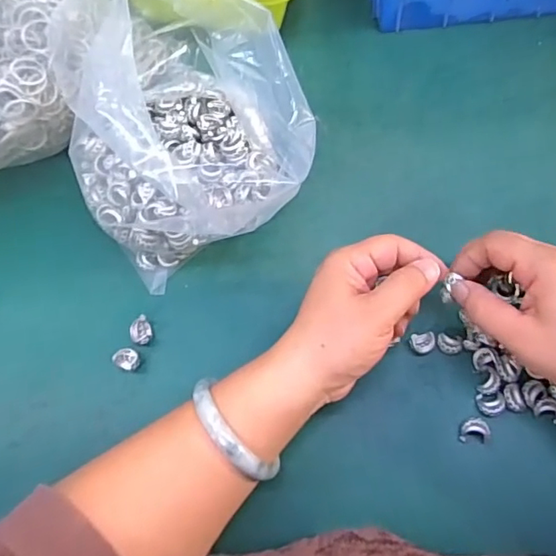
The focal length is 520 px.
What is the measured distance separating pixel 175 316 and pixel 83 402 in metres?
0.079

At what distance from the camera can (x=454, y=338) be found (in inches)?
14.50

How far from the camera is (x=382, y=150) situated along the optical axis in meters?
0.428

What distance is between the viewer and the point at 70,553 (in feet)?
0.960

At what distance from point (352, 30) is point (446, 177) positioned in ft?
0.570

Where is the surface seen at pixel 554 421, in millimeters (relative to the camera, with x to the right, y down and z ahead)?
(186, 94, 352)

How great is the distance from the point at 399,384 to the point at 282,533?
0.116 metres

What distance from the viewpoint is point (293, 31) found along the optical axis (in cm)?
47.0

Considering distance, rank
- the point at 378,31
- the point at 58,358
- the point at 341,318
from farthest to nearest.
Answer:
the point at 378,31 → the point at 58,358 → the point at 341,318

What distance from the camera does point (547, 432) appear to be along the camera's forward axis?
35.5cm

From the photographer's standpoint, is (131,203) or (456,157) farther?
(456,157)

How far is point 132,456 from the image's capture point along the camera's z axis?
0.317 m

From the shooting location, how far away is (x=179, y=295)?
40.7 cm

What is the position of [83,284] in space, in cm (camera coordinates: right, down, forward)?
(-14.1, 0.0, 41.6)

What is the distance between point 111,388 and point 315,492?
0.498ft

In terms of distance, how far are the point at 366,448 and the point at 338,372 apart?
92 mm

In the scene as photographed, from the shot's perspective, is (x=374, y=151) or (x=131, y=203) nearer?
(x=131, y=203)

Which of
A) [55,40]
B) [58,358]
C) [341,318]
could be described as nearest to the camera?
[341,318]

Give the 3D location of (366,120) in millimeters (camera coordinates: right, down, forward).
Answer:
(80, -141, 439)

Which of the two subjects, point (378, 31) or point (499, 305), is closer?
point (499, 305)

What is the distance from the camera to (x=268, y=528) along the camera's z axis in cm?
35.7

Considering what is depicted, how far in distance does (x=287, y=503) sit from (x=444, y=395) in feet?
0.401

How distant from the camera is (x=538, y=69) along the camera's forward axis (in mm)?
434
